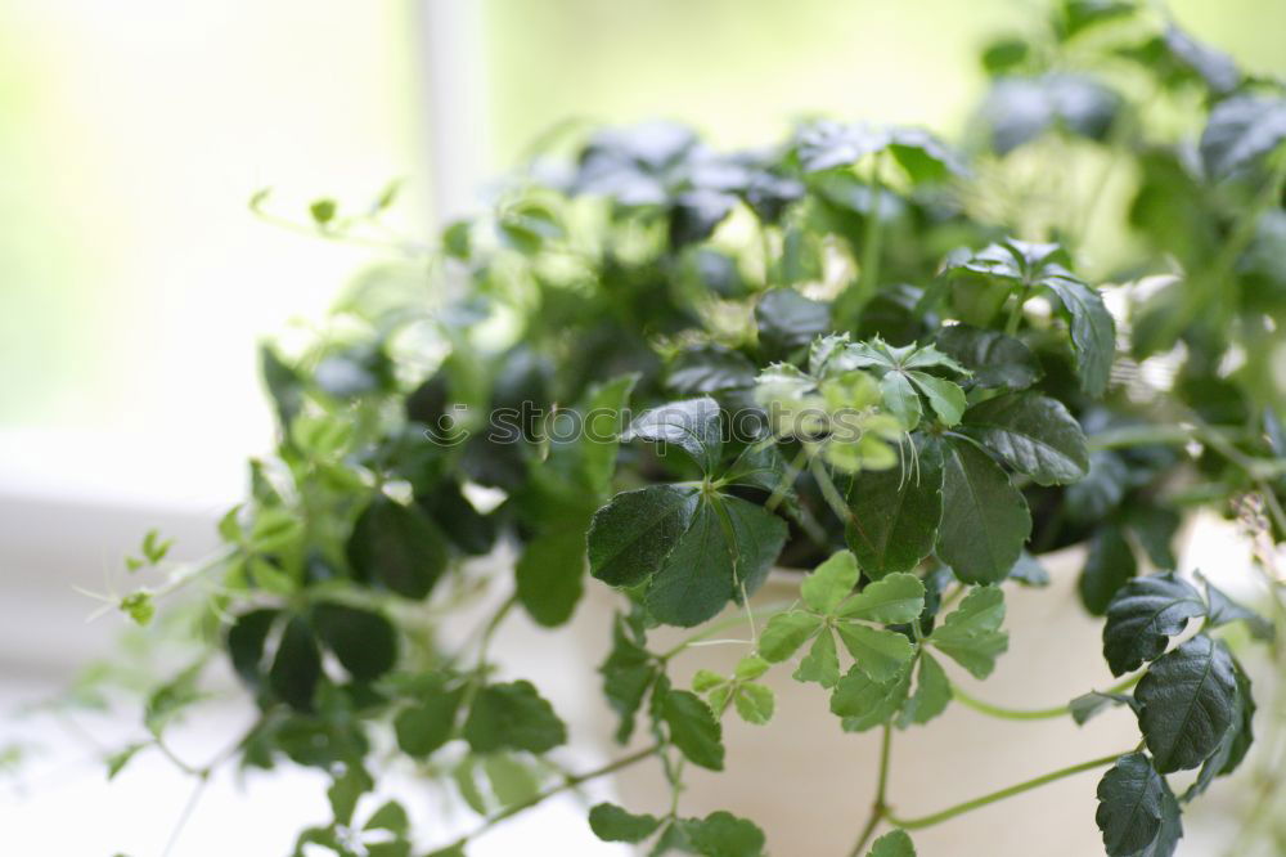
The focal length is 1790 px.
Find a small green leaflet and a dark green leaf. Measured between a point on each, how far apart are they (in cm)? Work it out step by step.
Small green leaflet: pixel (1187, 704), depth ≈ 40.3 cm
Dark green leaf: pixel (980, 516), depth ≈ 40.1 cm
Difference across the image ≈ 6.3 cm
Depth difference = 40.3 - 40.1 = 0.2 cm
Total distance = √(difference across the image² + depth difference²) = √(6.3² + 0.2²) = 6.3 cm
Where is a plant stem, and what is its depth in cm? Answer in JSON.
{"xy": [1001, 794], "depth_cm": 44.4}
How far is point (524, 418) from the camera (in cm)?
53.4
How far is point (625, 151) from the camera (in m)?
0.551
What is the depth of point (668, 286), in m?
0.562
